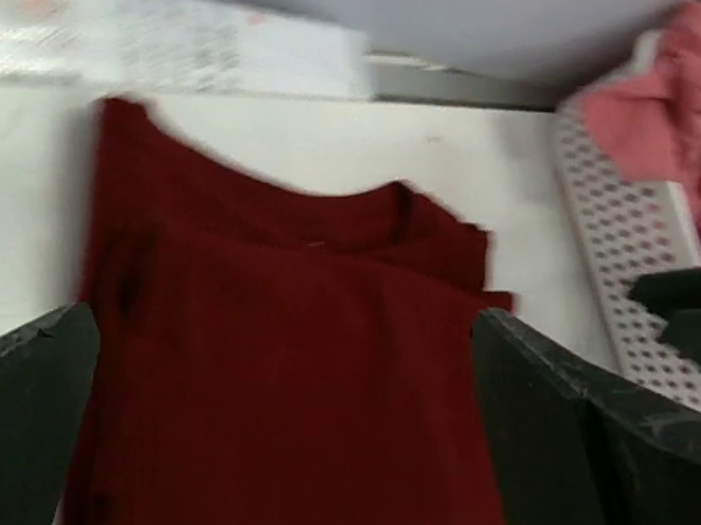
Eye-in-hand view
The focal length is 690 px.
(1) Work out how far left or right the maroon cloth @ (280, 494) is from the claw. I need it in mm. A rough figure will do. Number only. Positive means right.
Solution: -7
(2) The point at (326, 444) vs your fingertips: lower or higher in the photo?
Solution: lower
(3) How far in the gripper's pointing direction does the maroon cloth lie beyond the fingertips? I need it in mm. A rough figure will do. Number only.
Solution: 14
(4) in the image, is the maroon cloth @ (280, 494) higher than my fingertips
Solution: no
